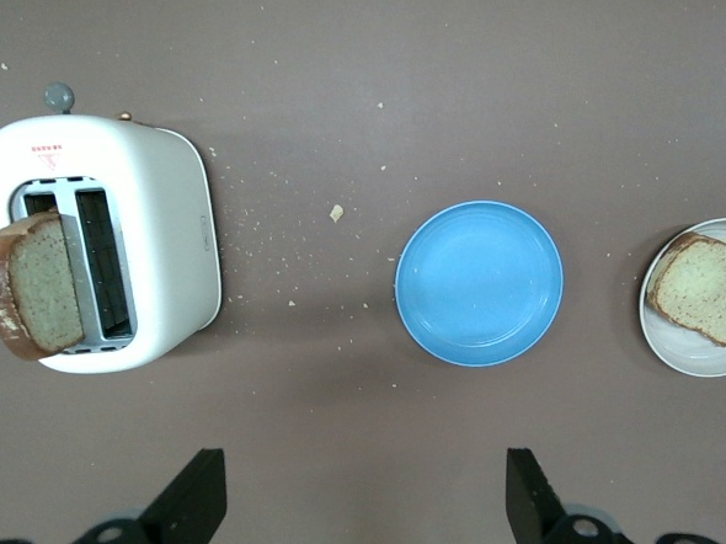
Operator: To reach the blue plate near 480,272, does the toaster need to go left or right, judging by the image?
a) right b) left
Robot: a)
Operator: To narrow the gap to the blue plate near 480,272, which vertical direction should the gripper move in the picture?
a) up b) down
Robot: a)
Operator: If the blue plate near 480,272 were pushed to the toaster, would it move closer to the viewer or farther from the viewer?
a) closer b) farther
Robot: a)
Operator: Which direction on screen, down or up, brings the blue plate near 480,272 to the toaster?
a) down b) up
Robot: b)
